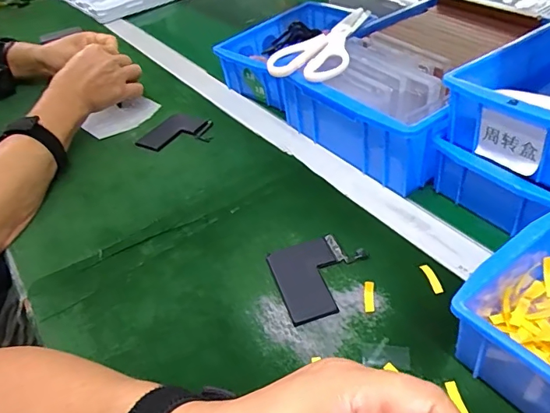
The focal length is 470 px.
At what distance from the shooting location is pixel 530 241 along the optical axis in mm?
314

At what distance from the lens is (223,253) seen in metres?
0.425

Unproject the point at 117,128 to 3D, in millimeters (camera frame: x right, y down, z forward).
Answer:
(-214, -106, 631)

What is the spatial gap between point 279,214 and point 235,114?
0.221 meters

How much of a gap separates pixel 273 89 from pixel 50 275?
0.351 m

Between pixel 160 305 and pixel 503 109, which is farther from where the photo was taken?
pixel 160 305

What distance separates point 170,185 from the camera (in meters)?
0.511

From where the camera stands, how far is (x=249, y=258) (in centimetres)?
41.6

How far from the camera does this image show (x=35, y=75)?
2.421ft

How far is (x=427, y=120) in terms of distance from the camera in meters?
0.411

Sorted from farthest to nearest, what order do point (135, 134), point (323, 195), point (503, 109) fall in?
point (135, 134) > point (323, 195) > point (503, 109)

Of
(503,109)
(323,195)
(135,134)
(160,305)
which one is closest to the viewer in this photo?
(503,109)

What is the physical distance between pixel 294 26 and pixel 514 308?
0.536 meters

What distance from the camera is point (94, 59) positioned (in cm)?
60.0

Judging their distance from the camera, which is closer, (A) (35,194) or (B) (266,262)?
(B) (266,262)

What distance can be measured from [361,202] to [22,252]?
335 mm

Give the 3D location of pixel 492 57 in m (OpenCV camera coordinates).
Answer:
(0.188, -0.129, 0.402)

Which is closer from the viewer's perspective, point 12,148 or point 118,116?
point 12,148

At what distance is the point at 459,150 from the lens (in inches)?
16.00

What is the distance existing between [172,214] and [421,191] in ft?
0.825

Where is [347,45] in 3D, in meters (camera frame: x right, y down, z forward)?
(0.084, -0.186, 0.538)

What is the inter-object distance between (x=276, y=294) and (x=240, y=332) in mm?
43

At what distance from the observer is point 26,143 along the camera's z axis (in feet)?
1.653
